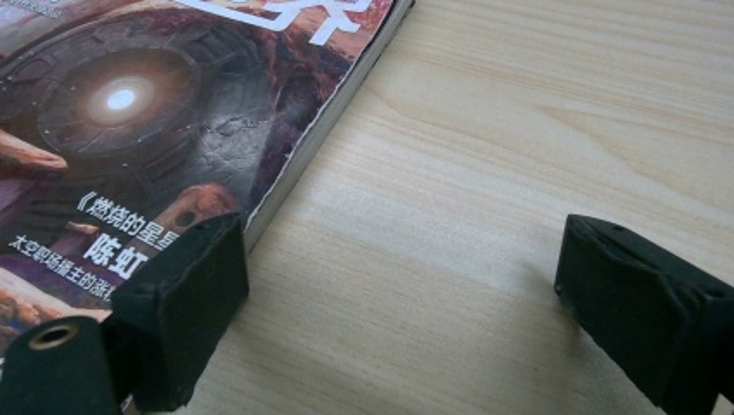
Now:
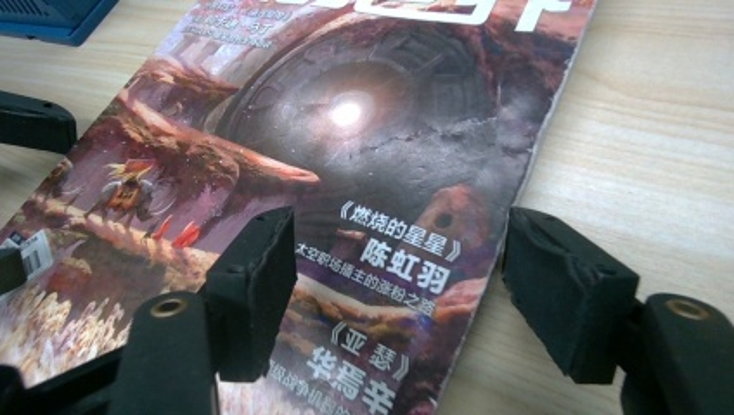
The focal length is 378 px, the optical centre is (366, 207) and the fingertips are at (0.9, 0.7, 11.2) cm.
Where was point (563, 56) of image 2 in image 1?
[340, 71]
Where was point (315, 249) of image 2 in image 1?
[35, 242]
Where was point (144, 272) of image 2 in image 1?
out of view
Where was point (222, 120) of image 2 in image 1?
out of view
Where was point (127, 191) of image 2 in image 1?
out of view
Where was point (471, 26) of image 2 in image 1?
[270, 31]
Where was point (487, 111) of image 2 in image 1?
[261, 114]
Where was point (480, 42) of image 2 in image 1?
[274, 47]
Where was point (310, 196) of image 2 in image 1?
[50, 183]
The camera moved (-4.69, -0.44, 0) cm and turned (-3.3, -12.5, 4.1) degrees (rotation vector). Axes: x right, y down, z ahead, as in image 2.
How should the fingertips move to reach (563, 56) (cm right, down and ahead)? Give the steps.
Match in image 1: (340, 71)
Lens distortion: small
Without the rotation = (340, 71) rotated by (3.3, 12.5, -4.1) degrees = (412, 44)
Parallax in x = 412 - 563 = -151 px
Pixels from centre = 412 - 366 = 46 px
Depth = (focal length * move right - pixels from centre * move ahead) / parallax = (378 * (-4.69) - 46 * 0) / (-151) = (-1772.82 - 0) / (-151) = -1772.82 / (-151) = 11.7 cm
Right of the camera = (x - centre x) * depth / focal length = (563 - 366) * 11.7 / 378 = 6.1 cm
Down from the camera = (y - centre y) * depth / focal length = (56 - 207) * 11.7 / 378 = -4.7 cm
Offset = (right, down, depth) - fingertips = (6.1, -4.7, 11.7) - (0.9, 0.7, 11.2) = (5.2, -5.4, 0.5) cm
Between the fingers? no
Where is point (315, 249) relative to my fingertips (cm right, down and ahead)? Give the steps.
Match in image 1: (35, 242)
Lens distortion: small
Without the rotation = (35, 242) rotated by (3.3, 12.5, -4.1) degrees = (162, 234)
Parallax in x = 162 - 315 = -153 px
Pixels from centre = 162 - 366 = -204 px
Depth = (focal length * move right - pixels from centre * move ahead) / parallax = (378 * (-4.69) - (-204) * 0) / (-153) = (-1772.82 - 0) / (-153) = -1772.82 / (-153) = 11.6 cm
Right of the camera = (x - centre x) * depth / focal length = (315 - 366) * 11.6 / 378 = -1.6 cm
Down from the camera = (y - centre y) * depth / focal length = (249 - 207) * 11.6 / 378 = 1.3 cm
Offset = (right, down, depth) - fingertips = (-1.6, 1.3, 11.6) - (0.9, 0.7, 11.2) = (-2.5, 0.6, 0.4) cm
Between the fingers? maybe
